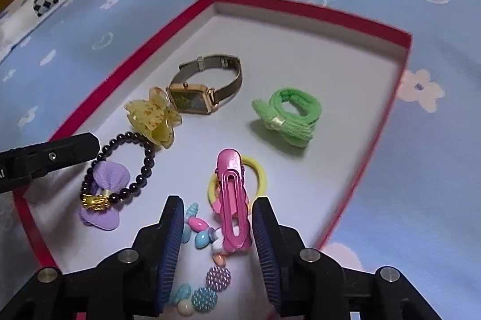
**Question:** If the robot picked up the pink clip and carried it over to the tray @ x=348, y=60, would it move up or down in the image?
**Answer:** up

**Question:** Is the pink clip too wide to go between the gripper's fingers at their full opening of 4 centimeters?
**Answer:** No.

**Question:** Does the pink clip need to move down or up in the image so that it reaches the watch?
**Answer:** up

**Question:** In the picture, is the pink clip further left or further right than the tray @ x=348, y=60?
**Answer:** left

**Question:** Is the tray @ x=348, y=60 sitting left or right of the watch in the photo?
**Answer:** right

